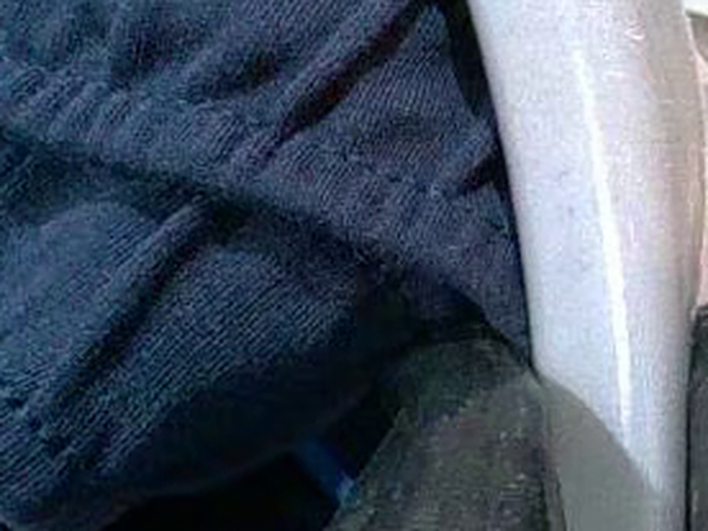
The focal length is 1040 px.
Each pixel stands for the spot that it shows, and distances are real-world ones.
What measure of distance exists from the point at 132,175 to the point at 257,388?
0.022 m

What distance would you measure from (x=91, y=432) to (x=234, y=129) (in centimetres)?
2.9

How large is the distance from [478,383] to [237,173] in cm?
2.8

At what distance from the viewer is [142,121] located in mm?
95

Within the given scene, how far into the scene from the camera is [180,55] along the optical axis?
0.096 meters

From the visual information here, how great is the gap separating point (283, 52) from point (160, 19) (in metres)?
0.011

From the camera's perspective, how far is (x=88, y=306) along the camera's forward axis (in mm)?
93

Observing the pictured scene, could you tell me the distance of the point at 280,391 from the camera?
0.093 m

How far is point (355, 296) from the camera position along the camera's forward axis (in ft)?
0.306

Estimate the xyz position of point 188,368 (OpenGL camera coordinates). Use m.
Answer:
(-0.014, -0.009, -0.092)

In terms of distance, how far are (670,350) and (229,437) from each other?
0.040 m

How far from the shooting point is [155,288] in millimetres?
93

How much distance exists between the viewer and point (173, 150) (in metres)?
0.094

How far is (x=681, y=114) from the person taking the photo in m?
0.089

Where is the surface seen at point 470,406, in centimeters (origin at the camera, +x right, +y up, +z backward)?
(0.9, -1.1, -7.9)

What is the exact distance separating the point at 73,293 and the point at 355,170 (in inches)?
1.05

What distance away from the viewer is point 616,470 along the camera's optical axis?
0.264 feet

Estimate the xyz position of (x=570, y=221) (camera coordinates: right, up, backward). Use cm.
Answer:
(1.8, 0.4, -8.4)
